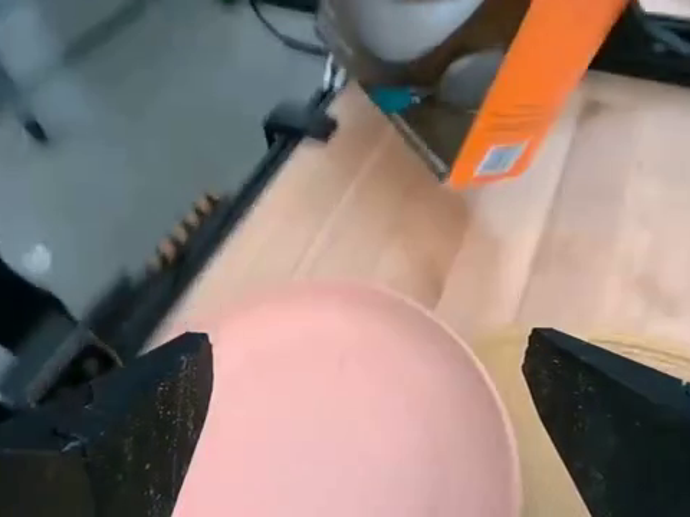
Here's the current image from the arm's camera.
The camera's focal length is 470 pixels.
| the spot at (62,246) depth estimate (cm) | 135.0 |
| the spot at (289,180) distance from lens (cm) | 35.7 |
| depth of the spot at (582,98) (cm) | 39.9 |
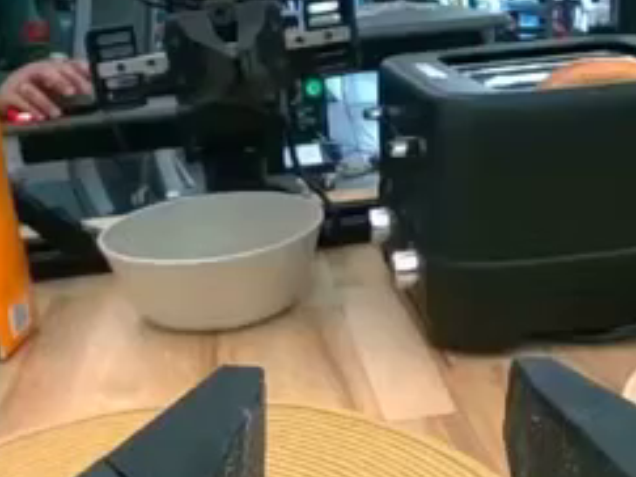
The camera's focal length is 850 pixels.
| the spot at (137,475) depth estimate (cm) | 7.2 |
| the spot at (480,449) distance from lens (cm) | 44.1 |
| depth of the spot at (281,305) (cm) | 62.5 |
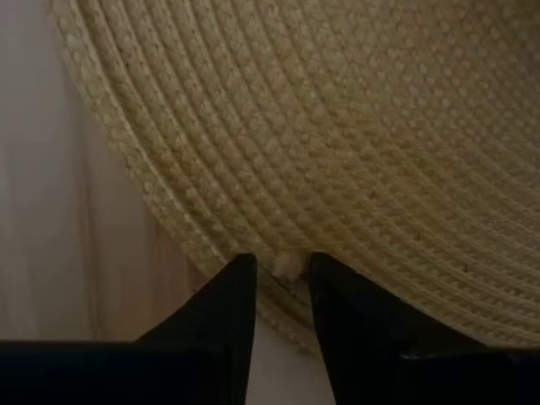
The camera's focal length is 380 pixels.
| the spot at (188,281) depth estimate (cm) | 10.4 |
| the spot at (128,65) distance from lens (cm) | 9.0 |
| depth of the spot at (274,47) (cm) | 9.3 |
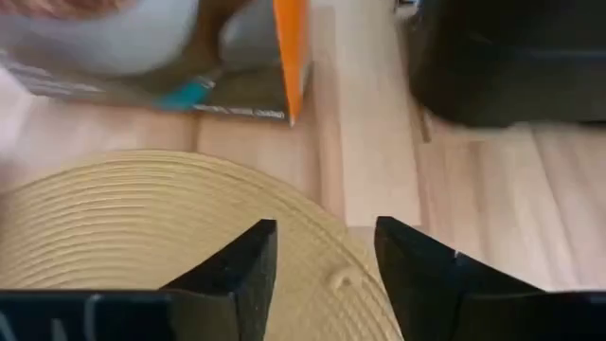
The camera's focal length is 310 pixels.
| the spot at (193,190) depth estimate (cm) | 18.9 |
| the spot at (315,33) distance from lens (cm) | 23.3 |
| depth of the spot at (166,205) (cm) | 18.7 |
